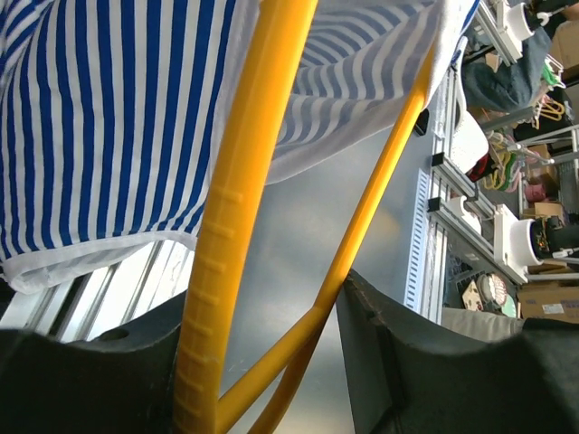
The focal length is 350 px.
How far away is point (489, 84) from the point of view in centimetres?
199.6

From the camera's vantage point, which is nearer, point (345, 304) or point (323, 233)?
point (345, 304)

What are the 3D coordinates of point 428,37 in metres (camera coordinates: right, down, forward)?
(0.055, -0.073, 0.139)

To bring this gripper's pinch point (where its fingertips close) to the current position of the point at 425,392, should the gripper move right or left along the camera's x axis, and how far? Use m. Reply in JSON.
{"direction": "right", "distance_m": 0.024}

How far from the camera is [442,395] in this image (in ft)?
0.177

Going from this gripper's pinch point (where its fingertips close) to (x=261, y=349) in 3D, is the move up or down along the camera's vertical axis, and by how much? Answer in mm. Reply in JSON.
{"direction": "down", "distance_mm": 131}

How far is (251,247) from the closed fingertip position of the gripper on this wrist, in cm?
27.9

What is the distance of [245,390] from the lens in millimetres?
88

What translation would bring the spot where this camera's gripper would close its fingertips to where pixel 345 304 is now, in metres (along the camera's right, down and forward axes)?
(0.020, 0.009, -0.030)

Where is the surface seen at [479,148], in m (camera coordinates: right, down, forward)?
(0.676, -0.258, 1.257)

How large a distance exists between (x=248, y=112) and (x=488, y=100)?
2.357 m

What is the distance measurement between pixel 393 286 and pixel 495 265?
39.9 cm

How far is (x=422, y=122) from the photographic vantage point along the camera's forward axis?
0.734 metres

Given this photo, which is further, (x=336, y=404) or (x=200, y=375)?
(x=336, y=404)

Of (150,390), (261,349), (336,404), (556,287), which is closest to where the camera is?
(150,390)

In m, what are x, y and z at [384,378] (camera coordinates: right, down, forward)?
(0.020, 0.033, 0.073)

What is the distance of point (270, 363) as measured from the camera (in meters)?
0.098

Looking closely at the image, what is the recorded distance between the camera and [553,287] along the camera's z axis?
3236 mm

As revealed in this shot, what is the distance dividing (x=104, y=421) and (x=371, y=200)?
98 millimetres

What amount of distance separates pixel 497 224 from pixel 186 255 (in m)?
0.779

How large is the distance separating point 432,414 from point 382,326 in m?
0.023

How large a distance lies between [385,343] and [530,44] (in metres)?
2.155

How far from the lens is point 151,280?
1.129 ft

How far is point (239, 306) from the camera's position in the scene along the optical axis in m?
0.400

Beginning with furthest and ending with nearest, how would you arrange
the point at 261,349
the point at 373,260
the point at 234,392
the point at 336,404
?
the point at 373,260 > the point at 336,404 > the point at 261,349 > the point at 234,392

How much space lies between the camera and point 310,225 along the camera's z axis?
492 millimetres

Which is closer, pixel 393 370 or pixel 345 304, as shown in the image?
pixel 393 370
